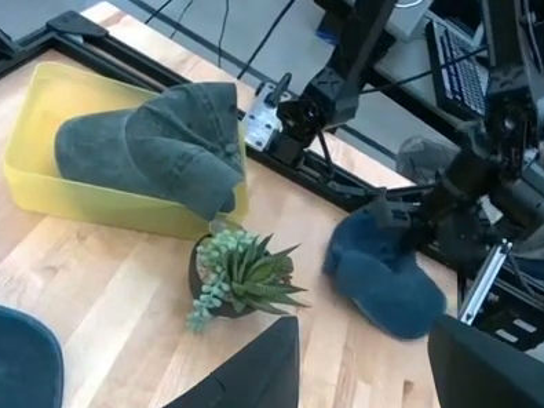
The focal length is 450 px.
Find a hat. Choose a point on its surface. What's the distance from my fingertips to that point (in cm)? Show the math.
Where the fingertips would meet: at (358, 330), depth ~ 11.0 cm
Hat: at (156, 150), depth ~ 47.3 cm
Forward = object depth - fingertip depth = 47.3 - 11.0 = 36.3 cm
Right of the fingertips ~ -18.2 cm
Down from the fingertips ~ -12.7 cm
Straight-line distance = sqrt(forward**2 + right**2 + down**2) = sqrt(36.3**2 + (-18.2)**2 + (-12.7)**2) = 42.5 cm
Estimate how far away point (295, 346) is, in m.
0.09
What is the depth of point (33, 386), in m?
0.37
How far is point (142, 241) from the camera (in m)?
0.52
